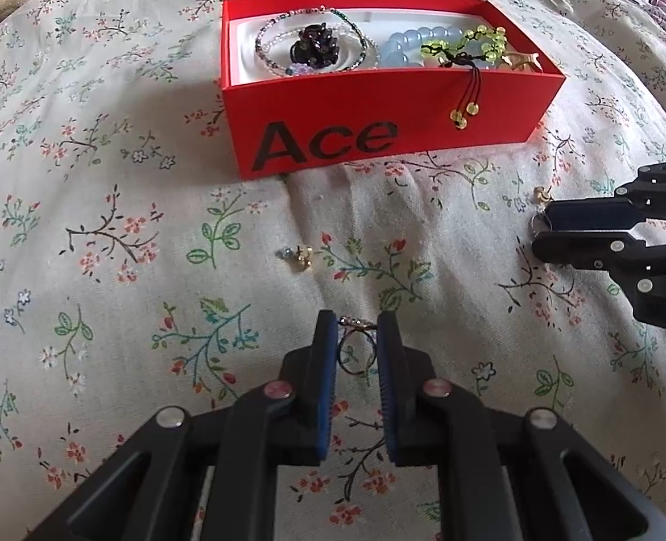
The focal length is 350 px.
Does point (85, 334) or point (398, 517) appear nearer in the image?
point (398, 517)

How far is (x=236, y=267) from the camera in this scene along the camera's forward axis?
0.148 m

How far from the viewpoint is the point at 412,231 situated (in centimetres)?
15.2

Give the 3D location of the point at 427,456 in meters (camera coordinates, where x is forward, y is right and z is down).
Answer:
(0.066, 0.019, 0.040)

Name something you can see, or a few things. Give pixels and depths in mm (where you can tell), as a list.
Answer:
- dark beaded bracelet (312, 39)
- thin dark ring (355, 351)
- bed (85, 195): 151 mm
- red box (381, 104): 138 mm

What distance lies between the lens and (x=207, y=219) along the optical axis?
15.5 centimetres

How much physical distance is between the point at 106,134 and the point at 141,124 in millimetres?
25

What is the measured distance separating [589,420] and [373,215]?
139 mm

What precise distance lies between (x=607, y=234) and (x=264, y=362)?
158mm

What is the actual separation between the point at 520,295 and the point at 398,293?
0.186 ft

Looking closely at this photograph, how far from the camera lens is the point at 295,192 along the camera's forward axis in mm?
166

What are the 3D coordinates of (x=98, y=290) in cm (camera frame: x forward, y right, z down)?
(13.4, -10.7, 1.2)

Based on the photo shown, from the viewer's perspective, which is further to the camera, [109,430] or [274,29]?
[274,29]

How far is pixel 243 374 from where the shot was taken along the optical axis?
130 mm

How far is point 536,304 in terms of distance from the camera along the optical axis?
0.460 ft

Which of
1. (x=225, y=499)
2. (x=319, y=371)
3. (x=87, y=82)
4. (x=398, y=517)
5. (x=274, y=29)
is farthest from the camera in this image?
(x=87, y=82)

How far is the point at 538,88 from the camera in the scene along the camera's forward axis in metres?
0.142

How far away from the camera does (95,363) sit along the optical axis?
0.124m
